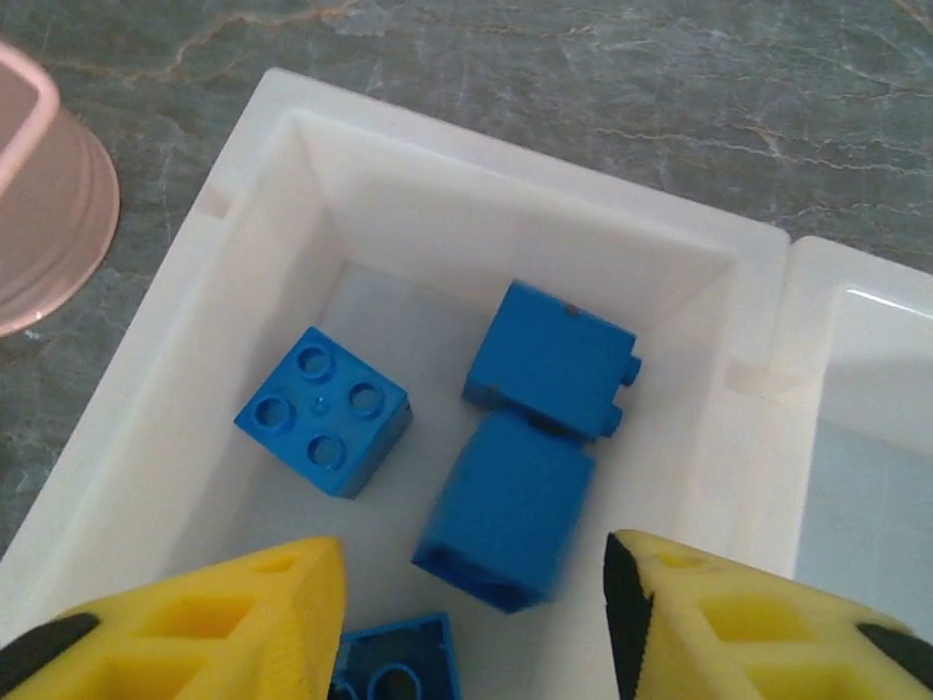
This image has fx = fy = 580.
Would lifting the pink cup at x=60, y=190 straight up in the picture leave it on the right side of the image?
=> no
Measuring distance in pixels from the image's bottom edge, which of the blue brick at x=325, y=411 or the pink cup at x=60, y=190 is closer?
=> the blue brick
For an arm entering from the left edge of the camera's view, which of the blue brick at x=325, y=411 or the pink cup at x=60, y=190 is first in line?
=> the pink cup
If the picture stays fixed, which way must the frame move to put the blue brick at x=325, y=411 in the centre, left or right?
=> left
